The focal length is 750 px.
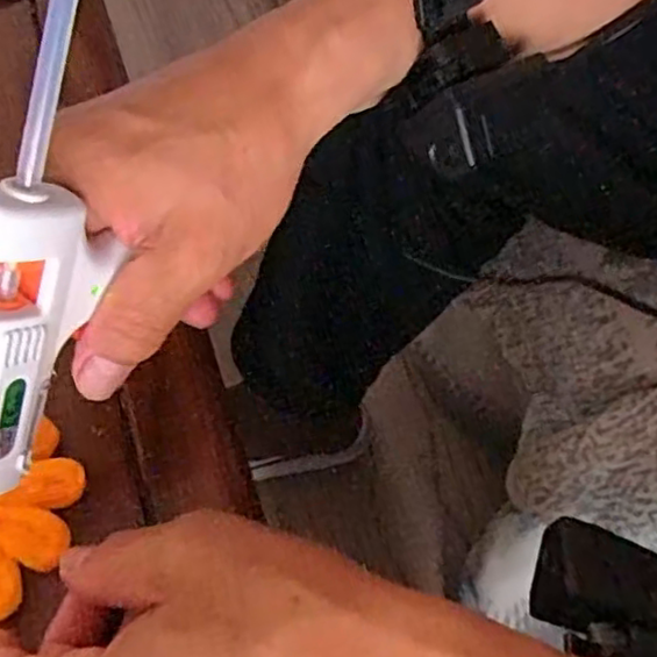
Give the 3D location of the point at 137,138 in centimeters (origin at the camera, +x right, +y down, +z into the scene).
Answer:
(-6.3, -6.2, 23.5)

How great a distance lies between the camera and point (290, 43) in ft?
0.837

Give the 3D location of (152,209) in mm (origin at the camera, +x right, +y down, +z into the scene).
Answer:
(-59, -40, 240)

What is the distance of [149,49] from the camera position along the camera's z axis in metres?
1.083

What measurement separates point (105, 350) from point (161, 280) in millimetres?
32

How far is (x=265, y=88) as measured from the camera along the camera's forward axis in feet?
0.815

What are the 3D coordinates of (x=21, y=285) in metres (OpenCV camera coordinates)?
(-0.101, -0.014, 0.235)

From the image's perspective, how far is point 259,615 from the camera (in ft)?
0.689

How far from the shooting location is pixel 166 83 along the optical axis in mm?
246

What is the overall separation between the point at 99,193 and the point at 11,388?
2.74 inches

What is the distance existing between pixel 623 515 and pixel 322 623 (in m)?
0.379

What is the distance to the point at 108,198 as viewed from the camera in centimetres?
23.7

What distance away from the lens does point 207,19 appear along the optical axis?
112.1 cm

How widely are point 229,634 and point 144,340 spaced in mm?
97

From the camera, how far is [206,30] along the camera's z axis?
112.3cm

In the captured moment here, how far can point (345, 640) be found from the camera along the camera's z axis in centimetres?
21.1

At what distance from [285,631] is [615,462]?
366 mm
